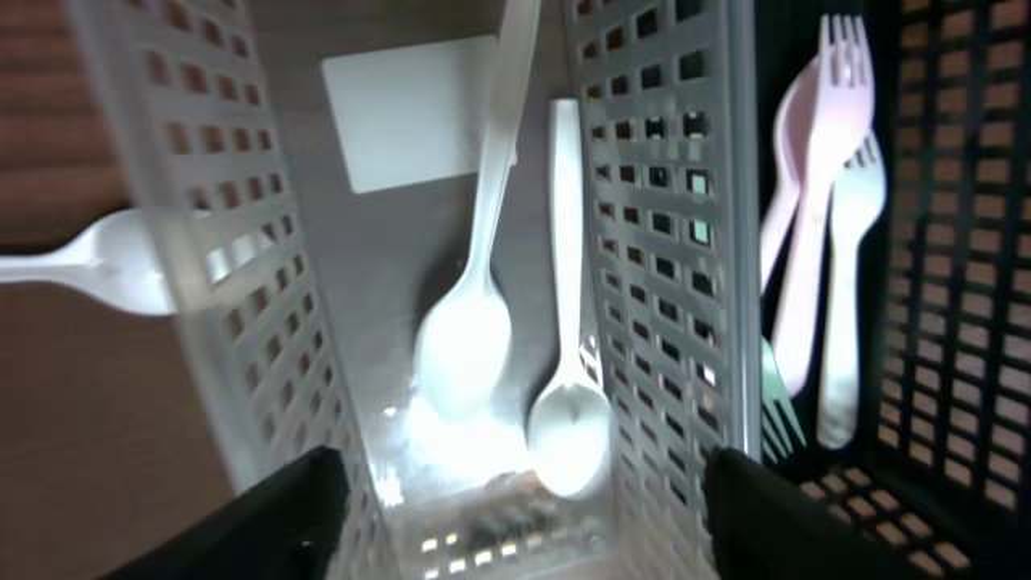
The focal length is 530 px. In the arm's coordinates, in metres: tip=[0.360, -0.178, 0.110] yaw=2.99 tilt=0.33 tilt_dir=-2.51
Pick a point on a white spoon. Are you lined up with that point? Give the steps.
White spoon: at (567, 426)
Going straight down, the gripper lands at: (449, 317)
Error right in the picture ≈ 0.049 m
Error up in the picture ≈ -0.052 m
Picture right, in the arm's axes = (cos(yaw), sin(yaw)) = (cos(2.99), sin(2.99)) = (-0.989, 0.151)
Picture up, in the arm's axes = (-sin(yaw), cos(yaw)) = (-0.151, -0.989)
Move = error right * picture right + error up * picture up = 0.049 * (-0.989, 0.151) + (-0.052) * (-0.151, -0.989) = (-0.041, 0.059) m
Target = tip + move = (0.360, -0.178) + (-0.041, 0.059) = (0.319, -0.119) m
Length of the move = sqrt((-0.041)^2 + 0.059^2) = 0.072 m
Lined up (within 0.02 m)? 0.072 >= 0.02, so no
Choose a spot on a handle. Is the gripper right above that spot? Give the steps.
Handle: at (840, 376)
Going straight down, the gripper lands at: (449, 317)
Error right in the picture ≈ 0.178 m
Error up in the picture ≈ -0.037 m
Picture right, in the arm's axes = (cos(yaw), sin(yaw)) = (cos(2.99), sin(2.99)) = (-0.989, 0.151)
Picture up, in the arm's axes = (-sin(yaw), cos(yaw)) = (-0.151, -0.989)
Move = error right * picture right + error up * picture up = 0.178 * (-0.989, 0.151) + (-0.037) * (-0.151, -0.989) = (-0.170, 0.063) m
Target = tip + move = (0.360, -0.178) + (-0.170, 0.063) = (0.190, -0.115) m
Length of the move = sqrt((-0.170)^2 + 0.063^2) = 0.181 m
Lined up (within 0.02 m)? 0.181 >= 0.02, so no
